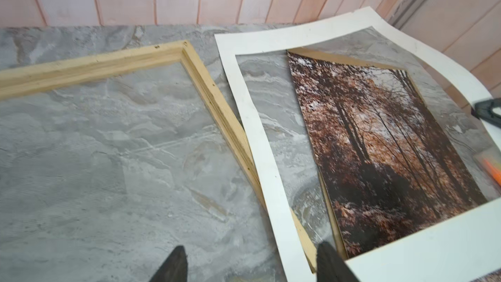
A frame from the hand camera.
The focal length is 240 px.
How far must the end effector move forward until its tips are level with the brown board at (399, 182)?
It's 0.209 m.
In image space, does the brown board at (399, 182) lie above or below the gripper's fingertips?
The brown board at (399, 182) appears above the gripper's fingertips in the frame.
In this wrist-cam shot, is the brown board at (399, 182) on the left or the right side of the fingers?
Right, no doubt.
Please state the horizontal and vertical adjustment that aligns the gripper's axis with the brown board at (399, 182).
Go 0.223 m right and 0.144 m down.
